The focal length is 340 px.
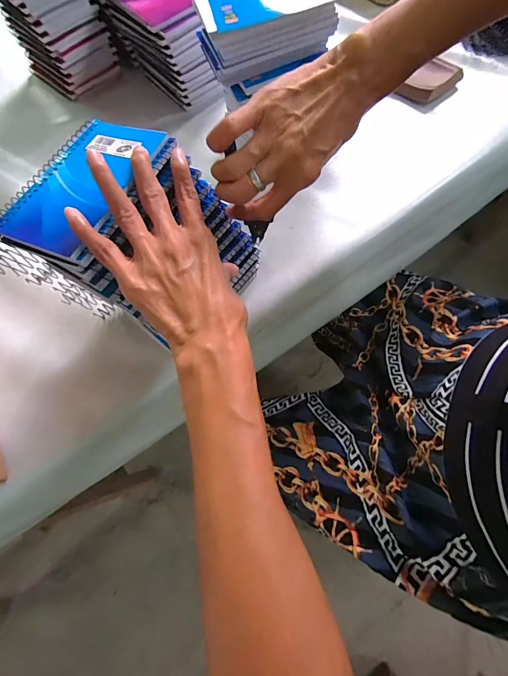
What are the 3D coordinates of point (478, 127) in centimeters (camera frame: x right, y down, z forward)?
(32.8, -30.8, 43.2)

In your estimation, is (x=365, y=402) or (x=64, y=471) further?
(x=365, y=402)

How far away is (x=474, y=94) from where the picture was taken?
1.345 ft

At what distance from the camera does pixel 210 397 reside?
0.216 m

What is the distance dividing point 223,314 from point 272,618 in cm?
16.1

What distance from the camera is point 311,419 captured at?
51.3 cm

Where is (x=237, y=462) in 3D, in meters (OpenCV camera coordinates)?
(-0.008, 0.068, 0.205)

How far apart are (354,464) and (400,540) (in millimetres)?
84

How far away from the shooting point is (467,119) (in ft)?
1.416

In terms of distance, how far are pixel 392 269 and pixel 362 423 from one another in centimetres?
22.9

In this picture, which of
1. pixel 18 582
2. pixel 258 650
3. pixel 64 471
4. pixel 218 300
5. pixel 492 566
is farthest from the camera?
pixel 18 582

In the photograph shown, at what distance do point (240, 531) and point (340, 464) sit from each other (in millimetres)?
288

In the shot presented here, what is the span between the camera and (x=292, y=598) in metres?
0.186

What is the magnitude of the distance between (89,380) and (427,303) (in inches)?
17.58

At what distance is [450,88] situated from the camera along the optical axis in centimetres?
40.8

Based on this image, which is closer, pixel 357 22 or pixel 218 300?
pixel 218 300

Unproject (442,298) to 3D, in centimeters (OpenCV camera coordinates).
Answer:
(28.2, -6.1, 48.1)

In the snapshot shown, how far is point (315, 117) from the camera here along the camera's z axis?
0.715 feet

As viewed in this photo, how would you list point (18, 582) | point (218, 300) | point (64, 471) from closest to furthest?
point (218, 300)
point (64, 471)
point (18, 582)

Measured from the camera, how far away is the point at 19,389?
0.366m

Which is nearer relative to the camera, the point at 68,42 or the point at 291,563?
the point at 291,563

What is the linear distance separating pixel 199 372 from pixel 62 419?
19.4cm

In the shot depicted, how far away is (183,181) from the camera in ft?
0.853
